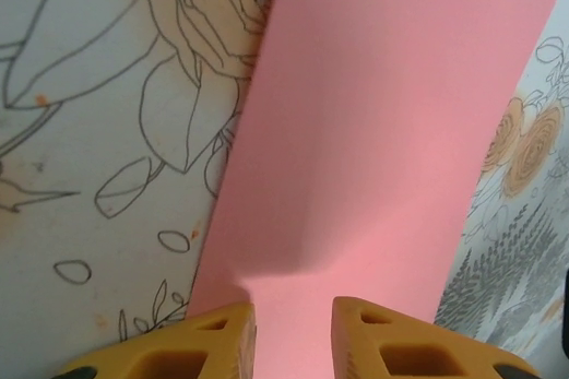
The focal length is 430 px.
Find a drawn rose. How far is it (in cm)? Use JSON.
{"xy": [534, 147], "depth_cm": 16.6}
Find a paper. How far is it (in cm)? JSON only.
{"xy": [413, 6], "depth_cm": 8.3}
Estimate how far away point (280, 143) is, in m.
0.076
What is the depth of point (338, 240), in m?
0.103
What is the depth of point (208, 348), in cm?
7.0
